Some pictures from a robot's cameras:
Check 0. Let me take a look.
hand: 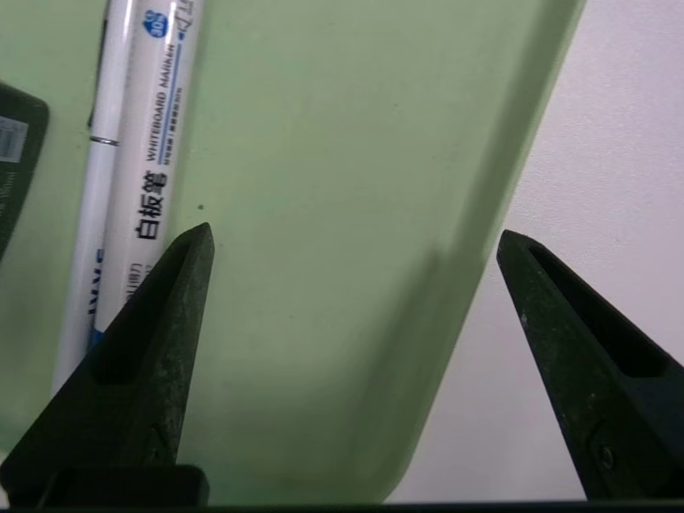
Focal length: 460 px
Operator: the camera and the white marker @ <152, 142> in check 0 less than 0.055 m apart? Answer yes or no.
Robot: No.
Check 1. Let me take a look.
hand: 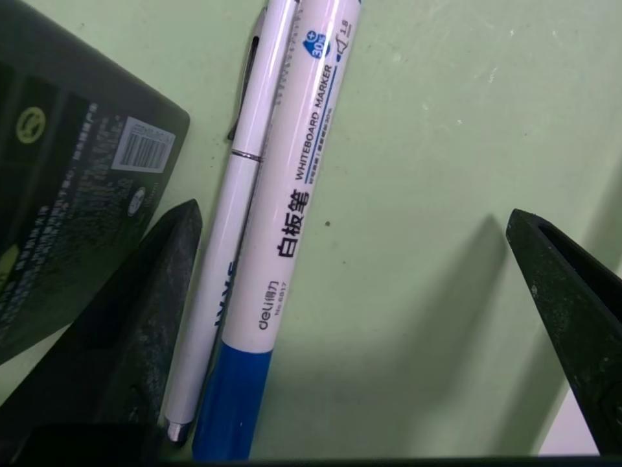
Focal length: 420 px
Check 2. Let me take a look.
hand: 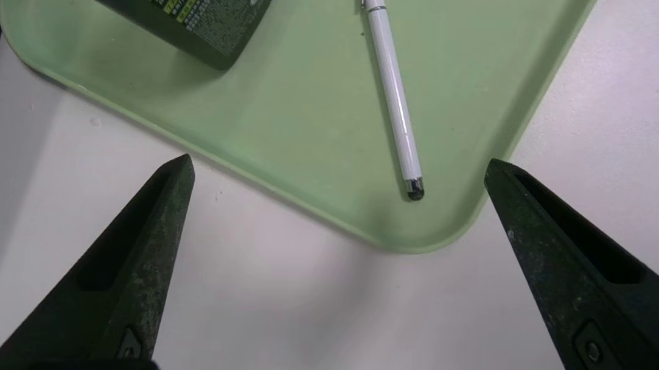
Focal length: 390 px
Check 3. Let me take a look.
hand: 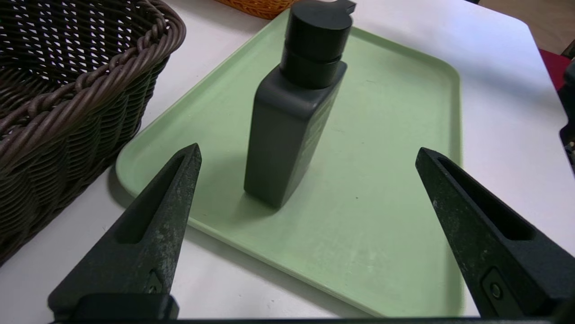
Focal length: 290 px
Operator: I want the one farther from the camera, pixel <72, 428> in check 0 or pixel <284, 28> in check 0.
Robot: Pixel <284, 28> in check 0.
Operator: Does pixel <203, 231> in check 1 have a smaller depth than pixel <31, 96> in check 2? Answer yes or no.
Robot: Yes.
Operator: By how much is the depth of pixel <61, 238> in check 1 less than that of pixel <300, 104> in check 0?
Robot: 0.061 m.
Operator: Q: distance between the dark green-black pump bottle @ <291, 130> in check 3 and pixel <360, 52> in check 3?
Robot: 0.304 m.
